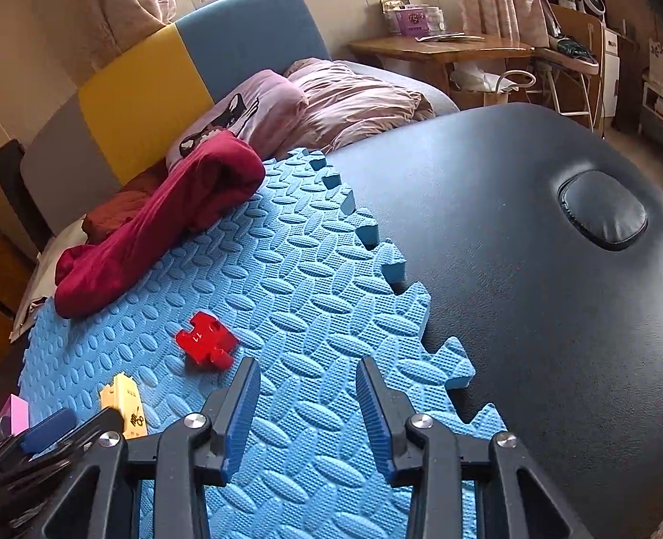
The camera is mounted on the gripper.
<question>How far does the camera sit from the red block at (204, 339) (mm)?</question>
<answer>184</answer>
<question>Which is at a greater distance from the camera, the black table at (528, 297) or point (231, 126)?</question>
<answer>point (231, 126)</answer>
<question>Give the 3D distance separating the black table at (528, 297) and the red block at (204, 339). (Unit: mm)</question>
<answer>224</answer>
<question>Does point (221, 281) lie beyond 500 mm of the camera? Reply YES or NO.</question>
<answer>NO</answer>
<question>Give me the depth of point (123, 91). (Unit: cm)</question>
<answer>58.1</answer>
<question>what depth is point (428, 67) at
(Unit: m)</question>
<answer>0.640</answer>
